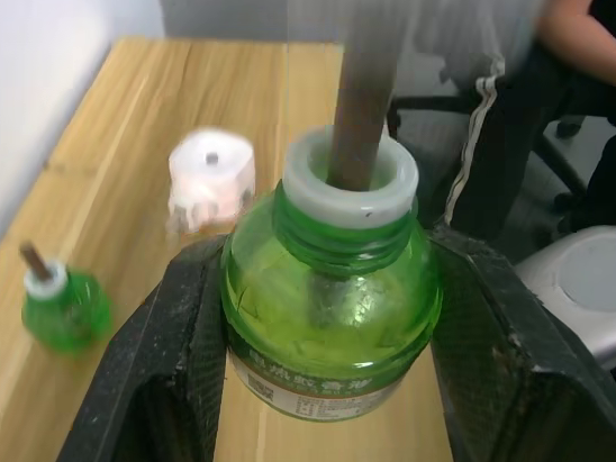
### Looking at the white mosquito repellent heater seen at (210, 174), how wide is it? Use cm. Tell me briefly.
Something like 5.9cm.

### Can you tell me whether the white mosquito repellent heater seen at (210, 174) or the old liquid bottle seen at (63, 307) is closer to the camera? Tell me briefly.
The old liquid bottle, by the look of it.

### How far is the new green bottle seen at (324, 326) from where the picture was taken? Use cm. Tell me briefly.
Close to 7.2cm.

